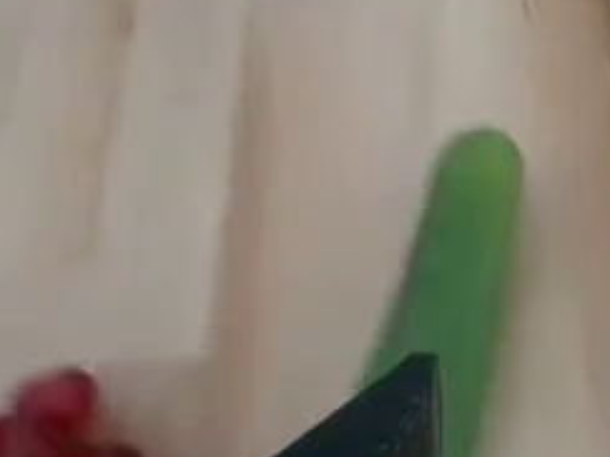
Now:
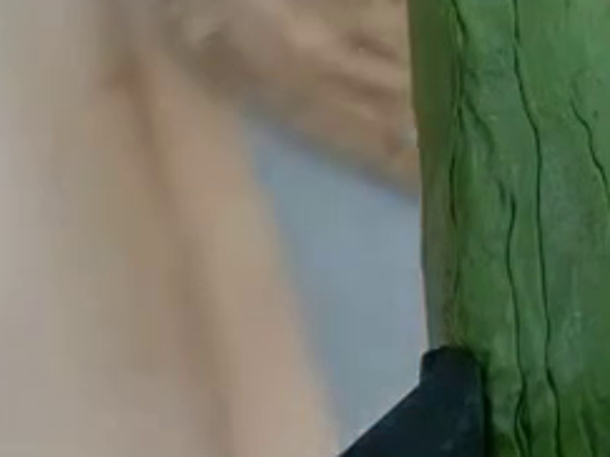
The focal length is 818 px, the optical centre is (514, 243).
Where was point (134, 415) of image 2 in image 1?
[568, 195]
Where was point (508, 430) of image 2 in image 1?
moved
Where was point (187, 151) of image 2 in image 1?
out of view
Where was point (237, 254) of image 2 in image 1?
out of view
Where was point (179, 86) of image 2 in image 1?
out of view
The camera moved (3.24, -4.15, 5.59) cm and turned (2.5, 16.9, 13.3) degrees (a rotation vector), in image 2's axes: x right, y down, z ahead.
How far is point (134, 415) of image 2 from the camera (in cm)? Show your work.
Same point in image 1: (568, 195)
Lens distortion: small
Without the rotation = (568, 195) rotated by (-2.5, -16.9, -13.3) degrees = (317, 247)
Disparity in x = 317 - 134 = 183 px
Pixels from centre = 317 - 514 = -197 px
Depth = (focal length * move right - pixels from centre * move ahead) / disparity = (818 * 3.24 - (-197) * 5.59) / 183 = (2650.32 - (-1101.23)) / 183 = 3751.55 / 183 = 20.5 cm
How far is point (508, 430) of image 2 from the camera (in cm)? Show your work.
Same point in image 1: it moved, so can't triangulate
Estimated depth ≈ 9.9 cm
